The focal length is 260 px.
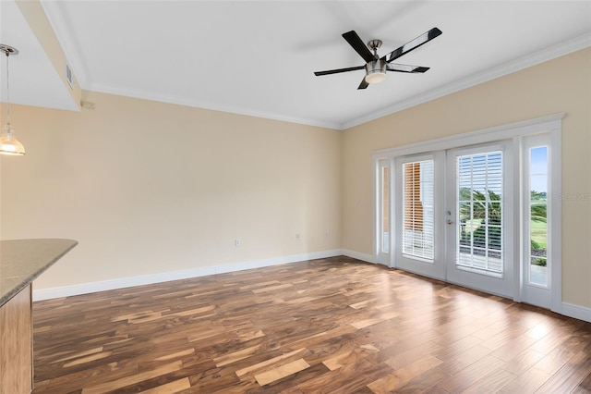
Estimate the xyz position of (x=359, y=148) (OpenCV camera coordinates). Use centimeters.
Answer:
(137, -103, 548)

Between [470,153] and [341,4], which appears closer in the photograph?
[341,4]

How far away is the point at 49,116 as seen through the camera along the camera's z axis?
3426 mm

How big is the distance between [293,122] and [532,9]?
372 cm

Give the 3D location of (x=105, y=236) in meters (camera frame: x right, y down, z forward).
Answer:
(-2.74, 0.57, 3.72)

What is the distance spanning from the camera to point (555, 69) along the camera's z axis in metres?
2.90

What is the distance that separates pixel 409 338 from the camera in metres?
2.40

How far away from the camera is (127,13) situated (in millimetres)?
2316

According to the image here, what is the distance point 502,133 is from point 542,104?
0.46 meters

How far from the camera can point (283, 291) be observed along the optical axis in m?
3.63

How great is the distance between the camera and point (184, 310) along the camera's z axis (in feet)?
10.0

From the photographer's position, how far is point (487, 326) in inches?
102

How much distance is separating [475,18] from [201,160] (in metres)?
3.98

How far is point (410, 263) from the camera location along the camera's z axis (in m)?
4.54

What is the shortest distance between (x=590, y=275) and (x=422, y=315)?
1725 millimetres

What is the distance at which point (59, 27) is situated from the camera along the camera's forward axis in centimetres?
243

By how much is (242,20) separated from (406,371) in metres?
3.31

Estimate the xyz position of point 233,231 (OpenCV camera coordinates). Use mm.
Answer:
(-1126, 626, 4645)

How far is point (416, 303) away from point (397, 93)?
122 inches

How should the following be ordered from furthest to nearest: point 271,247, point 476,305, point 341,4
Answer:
point 271,247, point 476,305, point 341,4

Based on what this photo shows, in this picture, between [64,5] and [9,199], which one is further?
[9,199]

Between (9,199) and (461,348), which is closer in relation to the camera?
(461,348)

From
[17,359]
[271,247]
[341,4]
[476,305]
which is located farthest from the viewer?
[271,247]
